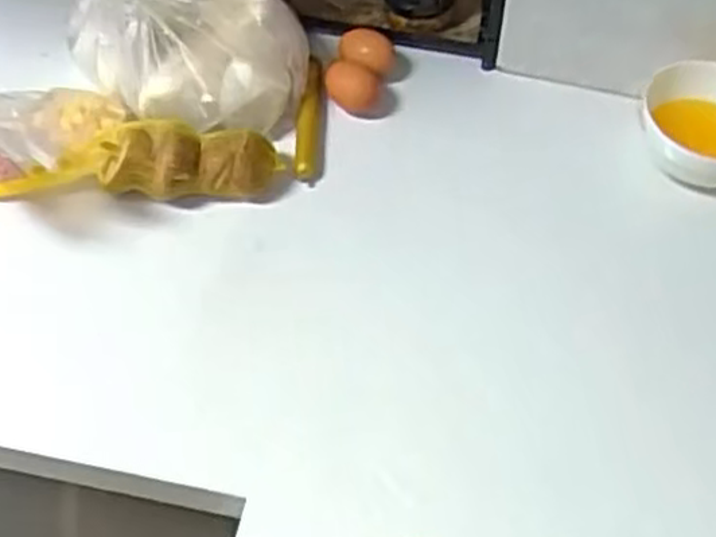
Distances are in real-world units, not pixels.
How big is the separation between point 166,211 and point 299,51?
6.83 inches

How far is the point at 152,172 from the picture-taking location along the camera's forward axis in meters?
0.697

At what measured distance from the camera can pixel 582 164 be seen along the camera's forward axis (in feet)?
2.479

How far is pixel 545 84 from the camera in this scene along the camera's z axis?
0.805 meters

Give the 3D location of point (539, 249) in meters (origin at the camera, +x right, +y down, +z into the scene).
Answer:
(0.145, -0.016, 0.722)

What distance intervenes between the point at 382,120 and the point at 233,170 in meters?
0.159

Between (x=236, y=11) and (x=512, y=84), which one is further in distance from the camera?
(x=512, y=84)

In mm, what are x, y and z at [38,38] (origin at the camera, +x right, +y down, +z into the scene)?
(-293, -212, 819)

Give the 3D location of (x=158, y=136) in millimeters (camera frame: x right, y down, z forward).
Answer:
(-157, -105, 709)

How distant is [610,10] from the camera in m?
0.756

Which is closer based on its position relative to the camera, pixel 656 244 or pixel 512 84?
pixel 656 244

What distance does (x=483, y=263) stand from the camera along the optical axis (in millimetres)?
720

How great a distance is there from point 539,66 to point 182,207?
1.119 feet

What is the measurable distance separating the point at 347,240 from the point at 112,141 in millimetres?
204

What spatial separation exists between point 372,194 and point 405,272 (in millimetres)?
78

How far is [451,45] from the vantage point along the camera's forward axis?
32.43 inches

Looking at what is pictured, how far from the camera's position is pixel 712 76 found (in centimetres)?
73.1

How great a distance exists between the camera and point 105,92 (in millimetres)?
741

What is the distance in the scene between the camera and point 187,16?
2.354ft

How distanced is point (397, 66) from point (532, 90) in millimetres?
124
